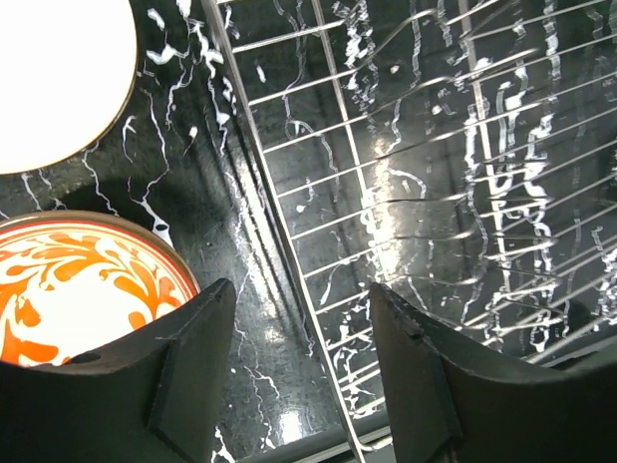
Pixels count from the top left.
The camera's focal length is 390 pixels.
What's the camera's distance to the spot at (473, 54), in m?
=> Depth: 0.312 m.
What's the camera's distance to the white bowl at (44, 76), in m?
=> Depth: 0.160 m.
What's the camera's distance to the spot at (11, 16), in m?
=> Depth: 0.154 m.
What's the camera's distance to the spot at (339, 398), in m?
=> Depth: 0.330 m.
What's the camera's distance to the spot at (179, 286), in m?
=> Depth: 0.188 m.
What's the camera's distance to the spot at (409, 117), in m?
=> Depth: 0.303 m.
